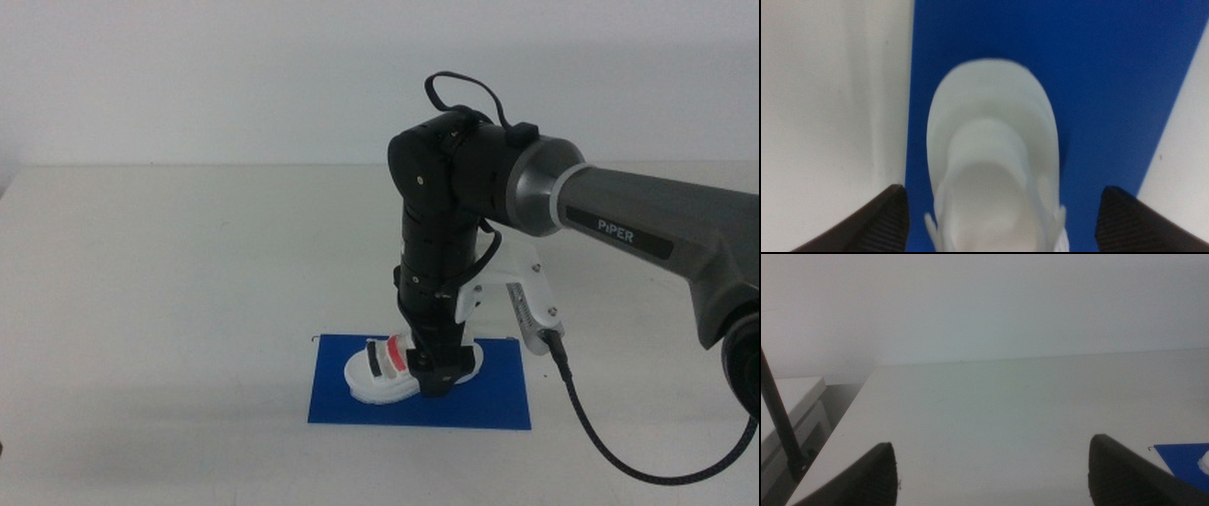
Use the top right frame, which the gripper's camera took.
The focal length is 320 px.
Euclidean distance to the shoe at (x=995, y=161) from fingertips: 2 cm
